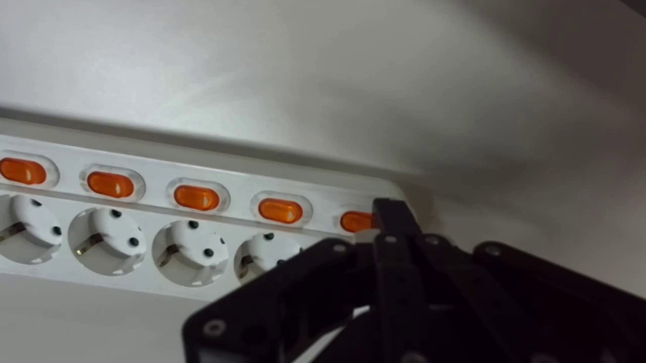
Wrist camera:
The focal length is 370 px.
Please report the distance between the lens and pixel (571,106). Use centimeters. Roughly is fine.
21 cm
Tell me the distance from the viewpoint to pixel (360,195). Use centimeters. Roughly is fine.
19 cm
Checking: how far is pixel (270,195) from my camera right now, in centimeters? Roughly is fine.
19 cm
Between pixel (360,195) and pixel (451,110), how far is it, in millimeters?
75 mm
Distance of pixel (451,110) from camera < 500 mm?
Yes
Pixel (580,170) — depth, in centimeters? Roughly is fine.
22 cm
